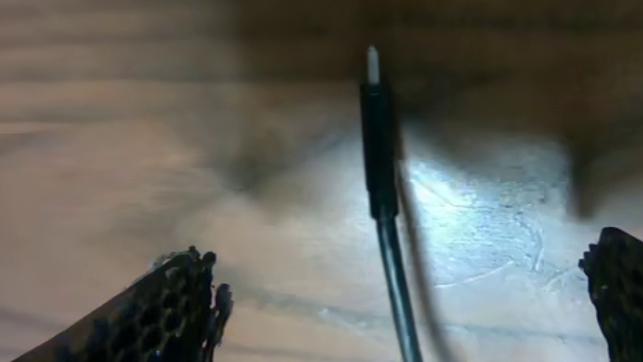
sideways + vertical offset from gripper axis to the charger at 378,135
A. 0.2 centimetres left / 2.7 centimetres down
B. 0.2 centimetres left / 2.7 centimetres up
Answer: B.
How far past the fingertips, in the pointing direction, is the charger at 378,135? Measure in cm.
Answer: 1.7 centimetres.
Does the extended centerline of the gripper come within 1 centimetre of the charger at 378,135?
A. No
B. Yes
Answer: A.
